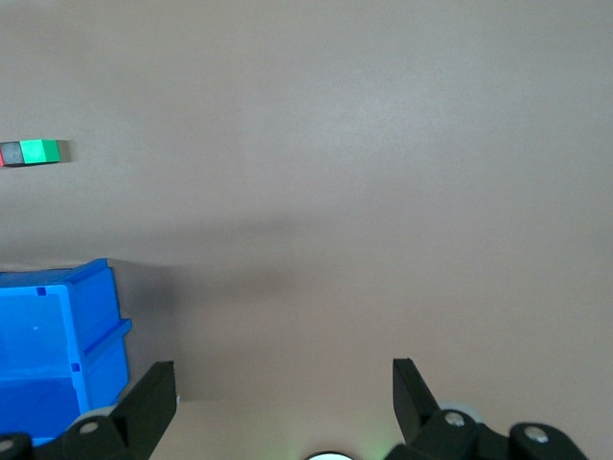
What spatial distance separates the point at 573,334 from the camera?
0.65 metres

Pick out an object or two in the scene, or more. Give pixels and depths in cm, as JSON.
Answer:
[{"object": "green cube", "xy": [40, 151], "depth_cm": 57.6}, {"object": "black cube", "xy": [12, 154], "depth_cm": 58.1}]

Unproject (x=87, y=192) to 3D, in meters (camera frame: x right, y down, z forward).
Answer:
(-0.378, -0.067, 0.629)

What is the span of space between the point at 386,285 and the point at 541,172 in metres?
0.32

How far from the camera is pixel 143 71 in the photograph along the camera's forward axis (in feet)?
1.94

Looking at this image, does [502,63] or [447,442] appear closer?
[447,442]

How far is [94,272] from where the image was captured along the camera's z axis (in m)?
0.60

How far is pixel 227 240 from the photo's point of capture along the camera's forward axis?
2.096ft

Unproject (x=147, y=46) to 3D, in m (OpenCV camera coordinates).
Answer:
(-0.255, -0.294, 0.584)

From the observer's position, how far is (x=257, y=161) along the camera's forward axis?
61.4cm

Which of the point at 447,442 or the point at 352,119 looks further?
the point at 352,119

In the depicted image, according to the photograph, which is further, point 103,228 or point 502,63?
point 103,228

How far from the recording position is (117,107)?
60.2 centimetres

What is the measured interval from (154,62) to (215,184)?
213 millimetres

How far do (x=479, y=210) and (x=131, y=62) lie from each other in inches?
24.29

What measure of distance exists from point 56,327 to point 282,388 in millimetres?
426

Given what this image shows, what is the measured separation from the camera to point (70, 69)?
1.944 feet

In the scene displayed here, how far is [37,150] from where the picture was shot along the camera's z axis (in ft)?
1.89
